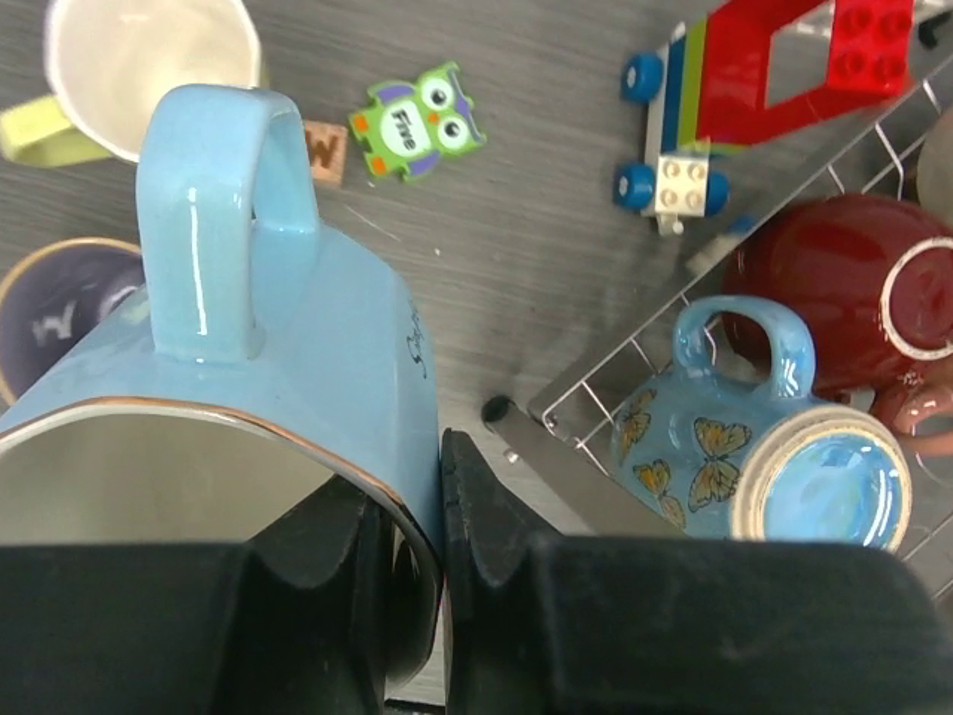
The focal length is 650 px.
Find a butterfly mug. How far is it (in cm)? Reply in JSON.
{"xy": [751, 461], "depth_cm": 25.3}
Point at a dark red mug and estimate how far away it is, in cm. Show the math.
Location: (856, 259)
Opposite edges: (791, 206), (930, 361)
Apparent size = √((930 − 791)² + (361 − 206)²) = 208 px
Actual size ≈ 10.0 cm
Depth = focal length × actual size ÷ apparent size = 650 × 10.0 ÷ 208 = 31.2 cm
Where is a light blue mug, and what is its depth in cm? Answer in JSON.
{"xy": [246, 386], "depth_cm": 9.4}
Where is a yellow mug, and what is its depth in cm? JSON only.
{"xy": [128, 48], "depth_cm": 25.1}
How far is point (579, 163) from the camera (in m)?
0.395
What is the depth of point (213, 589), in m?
0.035
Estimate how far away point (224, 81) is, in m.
0.260
